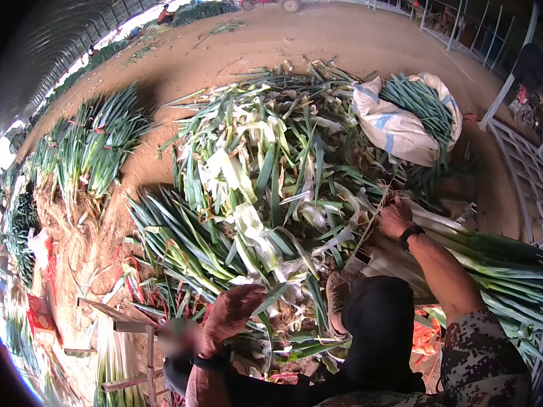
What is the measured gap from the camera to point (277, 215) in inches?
30.35

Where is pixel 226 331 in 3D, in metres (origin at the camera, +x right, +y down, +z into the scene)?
(-0.083, 0.220, 0.305)

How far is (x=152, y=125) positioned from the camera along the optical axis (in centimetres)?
138.5

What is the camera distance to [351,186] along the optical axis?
2.830 ft

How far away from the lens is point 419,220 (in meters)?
0.498

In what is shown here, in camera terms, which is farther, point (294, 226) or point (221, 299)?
point (294, 226)

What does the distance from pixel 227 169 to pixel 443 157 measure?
3.456 ft

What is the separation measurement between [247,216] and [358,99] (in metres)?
0.811

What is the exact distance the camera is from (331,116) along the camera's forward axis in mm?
1058

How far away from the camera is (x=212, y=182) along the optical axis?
86.5 cm

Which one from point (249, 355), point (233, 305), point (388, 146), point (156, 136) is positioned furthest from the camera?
point (156, 136)

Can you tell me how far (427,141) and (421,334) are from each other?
2.848 feet

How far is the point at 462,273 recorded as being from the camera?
0.218 m

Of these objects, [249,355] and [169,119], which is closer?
[249,355]

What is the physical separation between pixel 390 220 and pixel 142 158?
4.835ft

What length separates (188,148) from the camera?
1115 millimetres

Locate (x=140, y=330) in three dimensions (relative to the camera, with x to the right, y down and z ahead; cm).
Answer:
(-50.9, 47.4, 56.2)

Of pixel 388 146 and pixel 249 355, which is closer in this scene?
pixel 249 355

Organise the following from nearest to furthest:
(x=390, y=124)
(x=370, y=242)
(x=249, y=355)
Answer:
(x=370, y=242), (x=249, y=355), (x=390, y=124)

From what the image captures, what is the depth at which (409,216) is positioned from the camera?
44.1 cm

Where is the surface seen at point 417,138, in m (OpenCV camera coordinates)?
(0.661, -0.299, 0.747)

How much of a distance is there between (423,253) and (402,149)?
69.3 cm

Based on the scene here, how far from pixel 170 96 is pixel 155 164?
0.876 metres
